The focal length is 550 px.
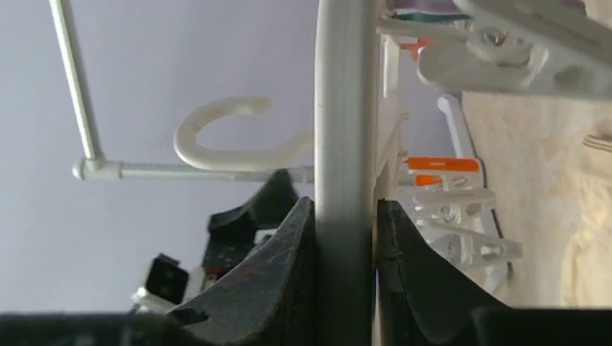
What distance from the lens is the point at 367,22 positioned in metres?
0.109

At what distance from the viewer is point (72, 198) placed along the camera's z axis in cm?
94.8

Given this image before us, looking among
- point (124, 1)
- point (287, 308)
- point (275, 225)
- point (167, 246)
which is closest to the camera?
point (287, 308)

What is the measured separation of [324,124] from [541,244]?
0.545m

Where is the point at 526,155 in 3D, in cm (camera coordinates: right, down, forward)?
(26.0, -1.9, 61.6)

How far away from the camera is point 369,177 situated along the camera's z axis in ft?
0.364

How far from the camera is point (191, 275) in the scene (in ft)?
1.868

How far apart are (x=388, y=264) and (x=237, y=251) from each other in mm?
473

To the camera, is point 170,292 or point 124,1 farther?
point 124,1

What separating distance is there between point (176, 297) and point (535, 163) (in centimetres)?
40.3

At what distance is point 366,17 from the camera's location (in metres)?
0.109

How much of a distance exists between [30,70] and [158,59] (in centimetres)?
20.4

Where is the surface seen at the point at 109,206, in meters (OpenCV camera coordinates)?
(-0.321, 0.053, 0.949)

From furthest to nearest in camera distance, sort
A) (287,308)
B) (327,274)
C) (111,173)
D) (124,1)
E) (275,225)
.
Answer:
(124,1)
(111,173)
(275,225)
(327,274)
(287,308)

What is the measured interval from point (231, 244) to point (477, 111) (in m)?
0.429

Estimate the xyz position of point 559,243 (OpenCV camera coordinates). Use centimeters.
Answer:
(26.1, 7.3, 54.1)

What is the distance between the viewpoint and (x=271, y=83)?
2.994 ft

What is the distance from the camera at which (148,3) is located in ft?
2.934

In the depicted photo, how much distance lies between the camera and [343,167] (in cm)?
11.0

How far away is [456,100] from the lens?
0.884 meters

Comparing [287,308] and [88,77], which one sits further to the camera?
[88,77]

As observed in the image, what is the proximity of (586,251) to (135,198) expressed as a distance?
711 mm

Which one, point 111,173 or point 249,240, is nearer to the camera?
point 249,240
